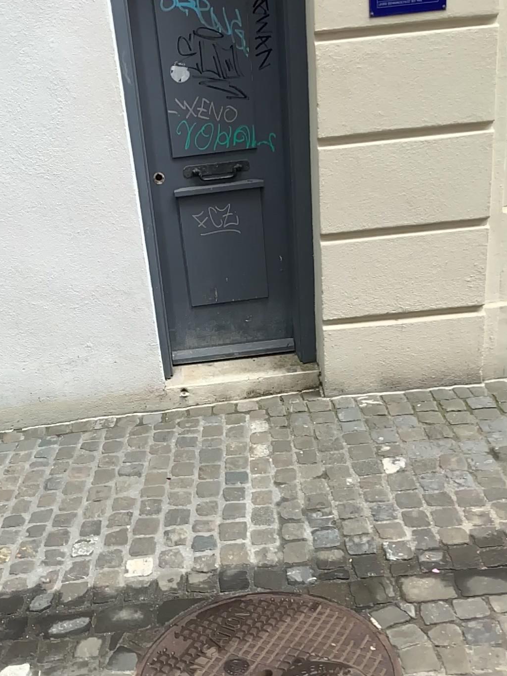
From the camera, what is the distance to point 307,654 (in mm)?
2139

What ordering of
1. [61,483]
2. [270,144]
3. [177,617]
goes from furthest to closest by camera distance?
[270,144] > [61,483] > [177,617]

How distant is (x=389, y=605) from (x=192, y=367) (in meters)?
1.67

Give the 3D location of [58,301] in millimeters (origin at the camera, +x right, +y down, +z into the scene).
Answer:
(-837, -158, 3337)

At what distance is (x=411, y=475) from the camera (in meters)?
2.91

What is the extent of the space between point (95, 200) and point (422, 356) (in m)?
1.55

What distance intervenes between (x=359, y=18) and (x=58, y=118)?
1.19 meters

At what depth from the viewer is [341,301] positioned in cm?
336

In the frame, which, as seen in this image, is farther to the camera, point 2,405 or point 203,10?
point 2,405

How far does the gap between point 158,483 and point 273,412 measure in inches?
25.6

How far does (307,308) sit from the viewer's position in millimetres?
3672

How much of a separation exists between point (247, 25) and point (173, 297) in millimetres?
1191

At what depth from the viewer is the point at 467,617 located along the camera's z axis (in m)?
2.22

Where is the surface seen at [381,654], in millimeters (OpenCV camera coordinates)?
(349, 860, 2110)

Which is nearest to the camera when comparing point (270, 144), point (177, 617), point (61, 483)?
point (177, 617)

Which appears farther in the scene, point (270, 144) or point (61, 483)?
point (270, 144)

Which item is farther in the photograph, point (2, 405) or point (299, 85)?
point (2, 405)

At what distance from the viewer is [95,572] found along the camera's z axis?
2.57 metres

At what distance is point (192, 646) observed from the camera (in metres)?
2.21

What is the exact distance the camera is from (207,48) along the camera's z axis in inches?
128

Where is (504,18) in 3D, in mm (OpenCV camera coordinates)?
(921, -1174, 2995)

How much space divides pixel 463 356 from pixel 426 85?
45.4 inches

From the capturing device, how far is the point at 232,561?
2569 millimetres
